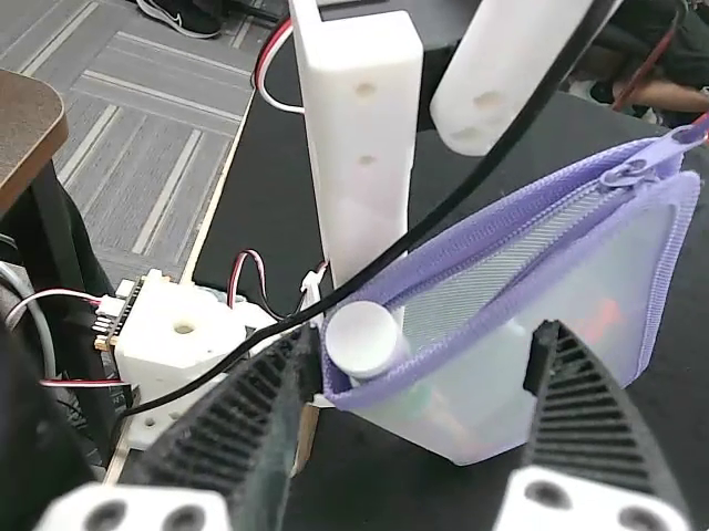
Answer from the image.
Q: Estimate how far from the lens the point at (x=527, y=168) is.
A: Approximately 22.3 inches.
Q: the depth at the point at (x=260, y=281)?
A: Somewhere near 13.7 inches.
Q: Camera-to-point at (x=312, y=476) range?
A: The camera is 11.3 inches from the point at (x=312, y=476).
Q: I'm trying to figure out if the point at (x=261, y=188) or the point at (x=246, y=374) is closer to the camera. Which?
A: The point at (x=246, y=374), I think.
Q: How far is it from the point at (x=261, y=188) over to the point at (x=246, y=374)?
A: Roughly 12.0 inches.
Q: Please report the distance between the lens and the point at (x=658, y=393).
A: 17.1 inches.
Q: what is distance of the point at (x=306, y=179) to the camera
A: It's roughly 16.7 inches from the lens.
